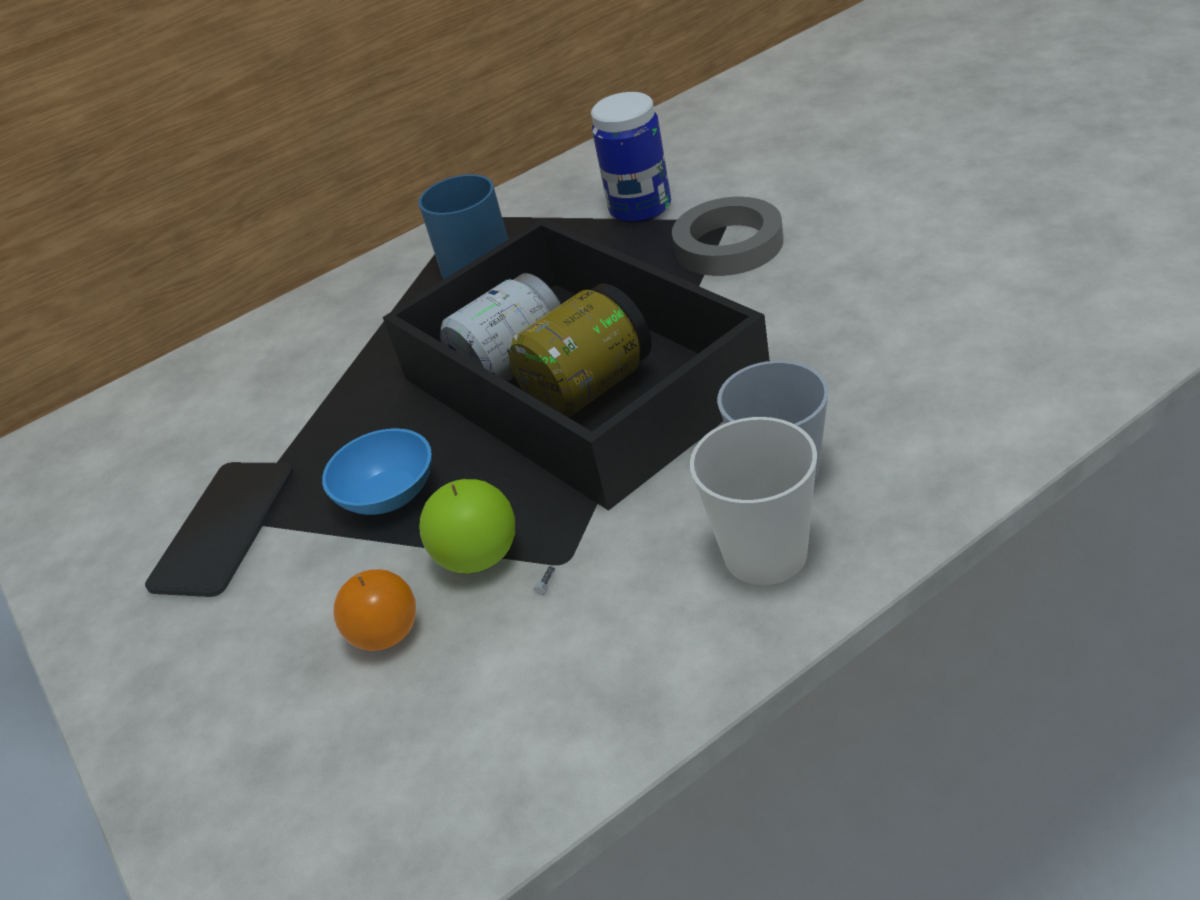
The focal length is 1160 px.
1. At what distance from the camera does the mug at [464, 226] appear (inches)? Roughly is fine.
47 inches
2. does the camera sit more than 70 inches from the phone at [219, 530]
no
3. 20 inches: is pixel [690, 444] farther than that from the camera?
yes
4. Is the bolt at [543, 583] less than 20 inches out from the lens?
no
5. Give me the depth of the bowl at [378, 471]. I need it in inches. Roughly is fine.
41 inches
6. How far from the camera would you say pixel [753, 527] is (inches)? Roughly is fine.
32 inches
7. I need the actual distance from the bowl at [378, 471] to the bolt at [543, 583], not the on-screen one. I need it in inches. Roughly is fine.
9 inches
